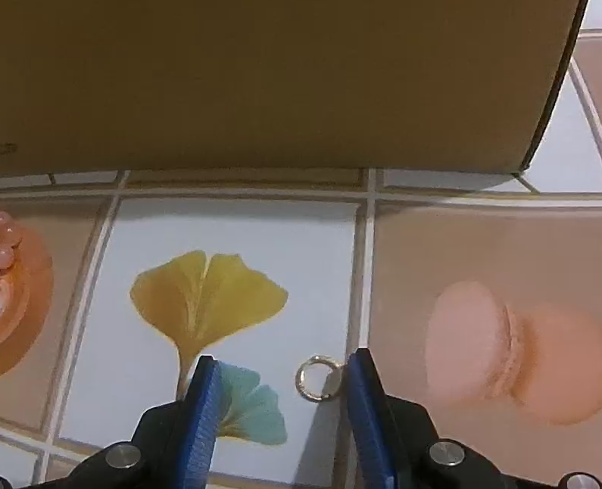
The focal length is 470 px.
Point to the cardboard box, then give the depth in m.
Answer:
[209, 58], 0.125 m

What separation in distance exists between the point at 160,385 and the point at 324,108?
98 millimetres

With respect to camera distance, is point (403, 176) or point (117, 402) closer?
point (117, 402)

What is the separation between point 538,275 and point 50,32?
0.168 meters

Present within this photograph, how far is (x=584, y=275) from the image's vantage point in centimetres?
13.0

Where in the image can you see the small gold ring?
[313, 378]

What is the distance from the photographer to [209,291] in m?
0.146

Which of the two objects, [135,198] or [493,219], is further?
[135,198]

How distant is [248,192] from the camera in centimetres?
16.5

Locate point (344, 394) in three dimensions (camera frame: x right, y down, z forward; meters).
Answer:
(0.013, 0.042, 0.125)

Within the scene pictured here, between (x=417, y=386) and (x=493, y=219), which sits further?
(x=493, y=219)

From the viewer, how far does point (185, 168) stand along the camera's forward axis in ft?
0.572

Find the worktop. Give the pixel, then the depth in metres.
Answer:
[475, 247], 0.143 metres

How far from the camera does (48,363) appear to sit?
0.138 metres

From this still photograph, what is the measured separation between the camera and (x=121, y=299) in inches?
5.83

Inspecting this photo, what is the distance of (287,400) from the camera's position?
126mm

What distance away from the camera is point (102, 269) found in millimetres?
155

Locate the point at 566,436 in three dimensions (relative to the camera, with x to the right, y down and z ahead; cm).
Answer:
(7.4, 5.2, 10.6)

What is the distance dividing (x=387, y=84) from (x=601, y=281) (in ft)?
0.302

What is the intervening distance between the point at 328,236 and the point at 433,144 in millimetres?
47
